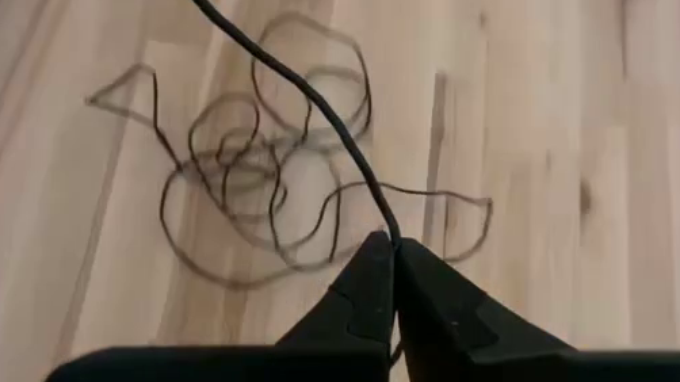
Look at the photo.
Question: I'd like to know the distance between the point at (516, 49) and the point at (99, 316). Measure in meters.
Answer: 0.375 m

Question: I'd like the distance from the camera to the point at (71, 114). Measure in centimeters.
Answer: 30.5 cm

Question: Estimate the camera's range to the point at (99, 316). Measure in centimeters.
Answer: 28.6 cm

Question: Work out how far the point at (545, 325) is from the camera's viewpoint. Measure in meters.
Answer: 0.328 m

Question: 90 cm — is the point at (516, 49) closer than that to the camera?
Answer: yes

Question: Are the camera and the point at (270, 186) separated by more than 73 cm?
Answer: no

